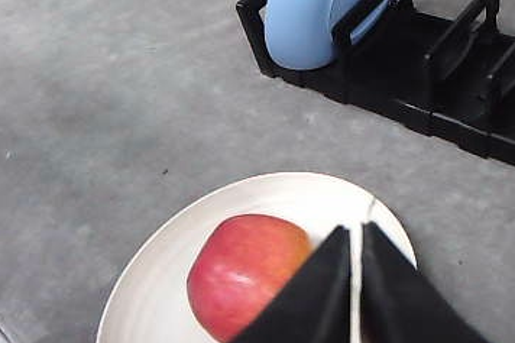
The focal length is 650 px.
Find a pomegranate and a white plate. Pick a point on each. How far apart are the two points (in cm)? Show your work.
Pomegranate: pixel (243, 275), depth ~ 37.3 cm
White plate: pixel (146, 337), depth ~ 41.3 cm
Gap across the image ~ 8.4 cm
Depth gap = 41.3 - 37.3 = 4.0 cm
Straight-line distance = sqrt(gap across the image**2 + depth gap**2) = sqrt(8.4**2 + 4.0**2) = 9.3 cm
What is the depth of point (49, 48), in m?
0.708
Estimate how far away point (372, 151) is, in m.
0.506
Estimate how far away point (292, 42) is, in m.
0.487
